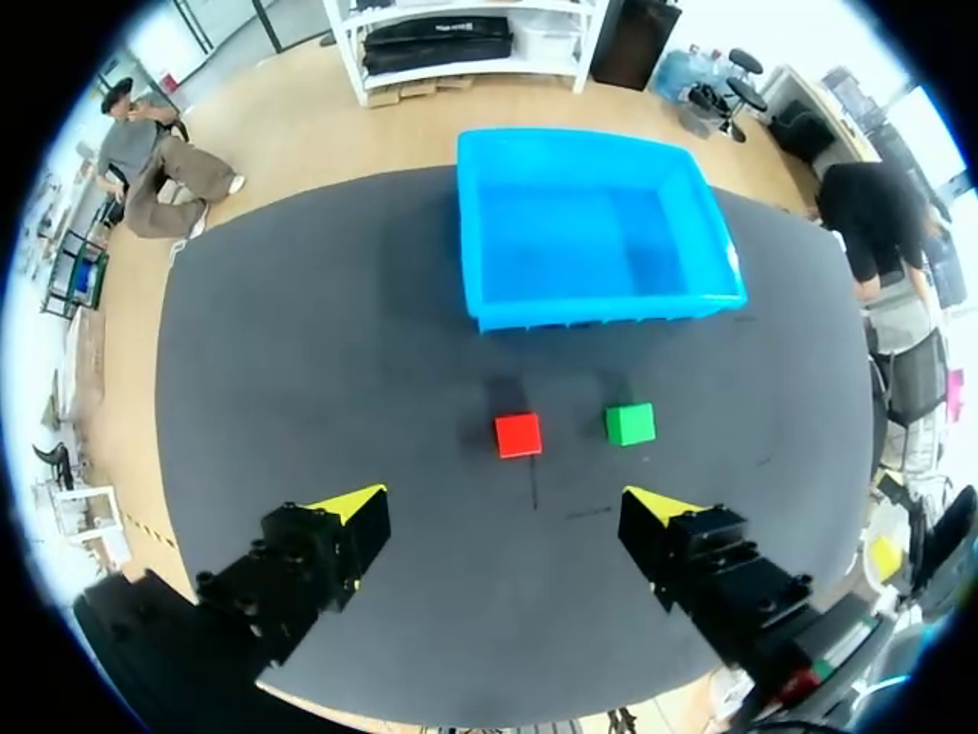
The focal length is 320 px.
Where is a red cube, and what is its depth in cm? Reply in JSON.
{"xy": [517, 431], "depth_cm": 22.9}
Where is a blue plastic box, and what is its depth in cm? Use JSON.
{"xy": [589, 225], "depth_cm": 27.6}
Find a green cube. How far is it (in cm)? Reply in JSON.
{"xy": [630, 424], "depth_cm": 23.3}
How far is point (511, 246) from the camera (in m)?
0.269
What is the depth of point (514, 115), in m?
1.114
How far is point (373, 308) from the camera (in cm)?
26.0
